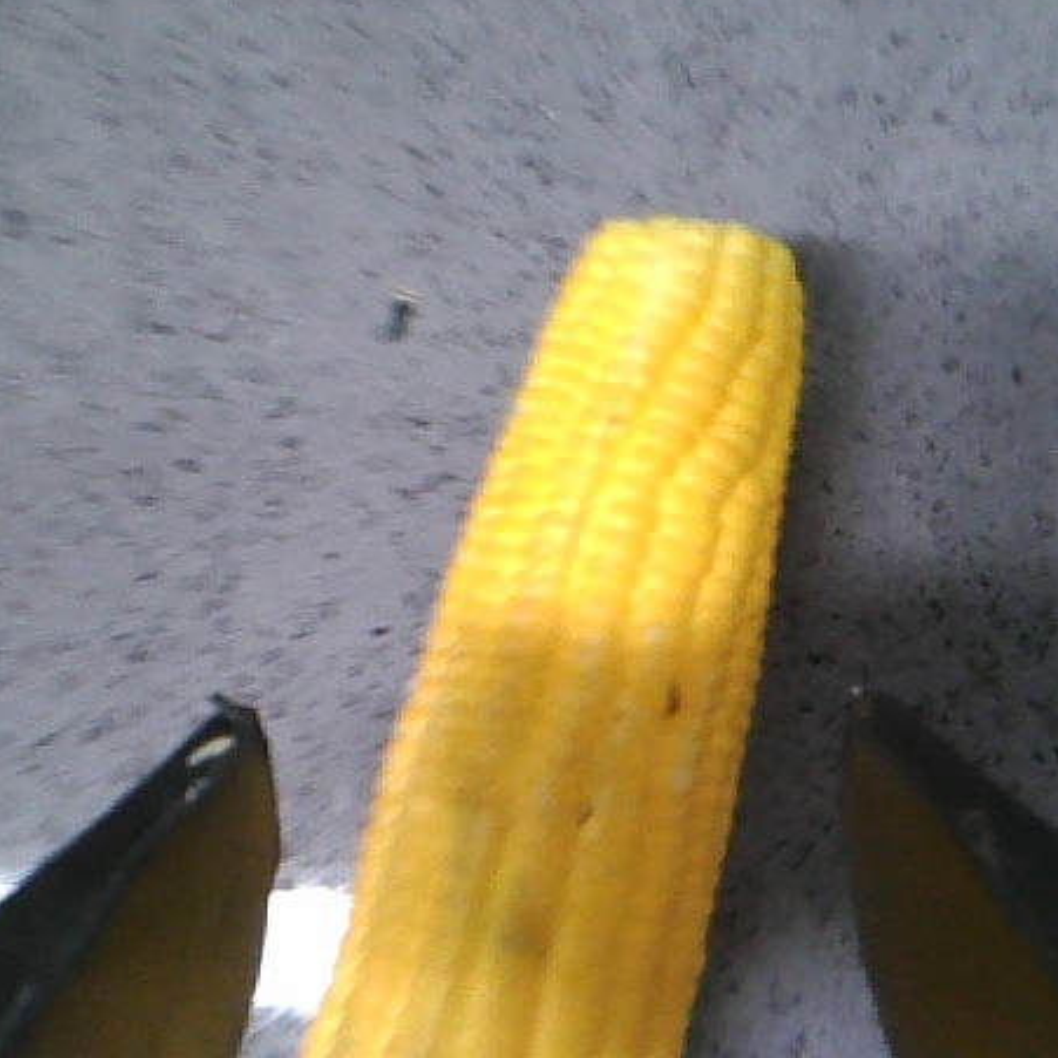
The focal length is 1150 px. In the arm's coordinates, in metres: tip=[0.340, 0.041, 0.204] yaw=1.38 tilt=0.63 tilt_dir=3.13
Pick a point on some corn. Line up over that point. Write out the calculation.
Corn: at (538, 864)
Where the gripper would land: (591, 780)
Error right in the image ~ -0.007 m
Error up in the image ~ -0.010 m
Image right, in the arm's axes = (cos(yaw), sin(yaw)) = (cos(1.38), sin(1.38)) = (0.190, 0.982)
Image up, in the arm's axes = (-sin(yaw), cos(yaw)) = (-0.982, 0.190)
Move = error right * image right + error up * image up = -0.007 * (0.190, 0.982) + (-0.010) * (-0.982, 0.190) = (0.008, -0.009) m
New position = tip + move = (0.340, 0.041) + (0.008, -0.009) = (0.348, 0.032) m
Distance to move = sqrt(0.008**2 + (-0.009)**2) = 0.012 m
Lined up before moving (within 0.02 m)? 0.012 < 0.02, so yes
